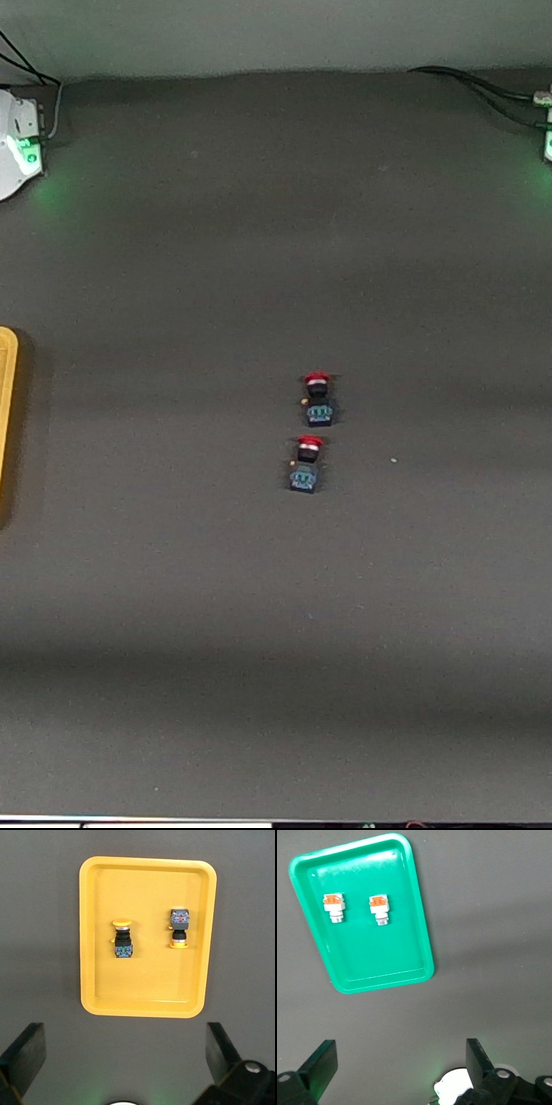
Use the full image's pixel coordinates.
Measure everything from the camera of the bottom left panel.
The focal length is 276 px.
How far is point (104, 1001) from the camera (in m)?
0.617
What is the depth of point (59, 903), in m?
0.573
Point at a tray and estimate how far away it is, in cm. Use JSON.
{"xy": [147, 978], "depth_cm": 60.9}
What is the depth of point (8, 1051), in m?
0.119
